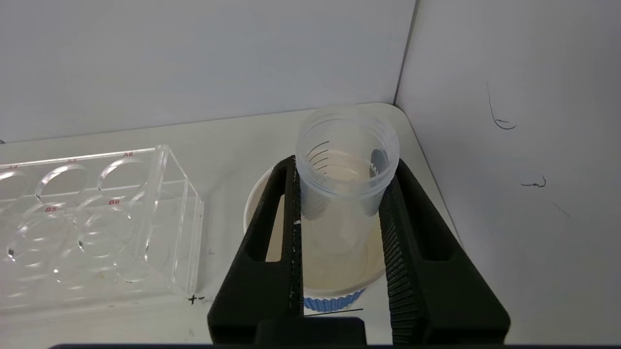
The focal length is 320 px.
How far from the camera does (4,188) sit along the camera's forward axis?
215 millimetres

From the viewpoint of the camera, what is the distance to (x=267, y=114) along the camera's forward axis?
0.328 m

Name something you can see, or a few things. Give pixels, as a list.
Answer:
- empty clear test tube (346, 159)

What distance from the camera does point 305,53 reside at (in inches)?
10.93

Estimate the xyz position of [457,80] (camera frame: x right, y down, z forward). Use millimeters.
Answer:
(97, -66, 211)

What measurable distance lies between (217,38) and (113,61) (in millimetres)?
89

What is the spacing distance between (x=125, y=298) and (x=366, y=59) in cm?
27.5

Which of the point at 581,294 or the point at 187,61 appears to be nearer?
the point at 581,294

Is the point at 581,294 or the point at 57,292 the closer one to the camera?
the point at 581,294

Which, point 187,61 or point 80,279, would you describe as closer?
point 80,279

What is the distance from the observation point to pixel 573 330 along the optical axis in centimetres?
14.3

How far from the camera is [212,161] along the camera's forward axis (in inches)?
11.60

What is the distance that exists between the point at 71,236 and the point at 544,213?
281 mm

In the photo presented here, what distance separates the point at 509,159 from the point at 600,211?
5.4cm

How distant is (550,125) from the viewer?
13.9cm

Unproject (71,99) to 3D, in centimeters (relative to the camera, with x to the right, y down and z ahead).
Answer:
(-21.9, -7.2, 28.4)

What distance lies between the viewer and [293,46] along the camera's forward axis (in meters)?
0.271

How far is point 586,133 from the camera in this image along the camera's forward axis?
0.123 m
